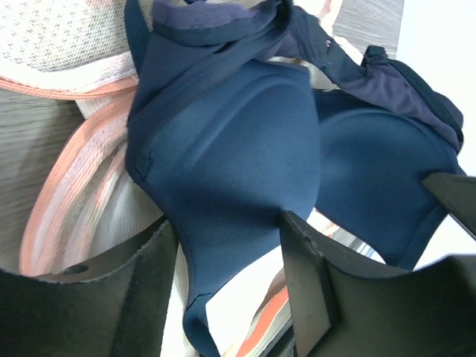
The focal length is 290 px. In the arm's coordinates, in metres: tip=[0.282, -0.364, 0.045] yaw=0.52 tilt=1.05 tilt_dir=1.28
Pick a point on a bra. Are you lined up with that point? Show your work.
Bra: pixel (236, 144)
Spot straight below the gripper: (232, 215)
Offset right in the picture ≈ -0.006 m
Offset up in the picture ≈ 0.037 m
Picture right, in the arm's axes = (cos(yaw), sin(yaw)) = (cos(0.52), sin(0.52)) = (0.868, 0.497)
Picture up, in the arm's axes = (-sin(yaw), cos(yaw)) = (-0.497, 0.868)
Move = offset right × picture right + offset up × picture up = -0.006 × (0.868, 0.497) + 0.037 × (-0.497, 0.868) = (-0.024, 0.029) m
Goal = tip + move = (0.282, -0.364) + (-0.024, 0.029) = (0.258, -0.335) m
Length of the move = √((-0.024)² + 0.029²) = 0.038 m
Lined up (within 0.02 m)? 0.038 ≥ 0.02, so no
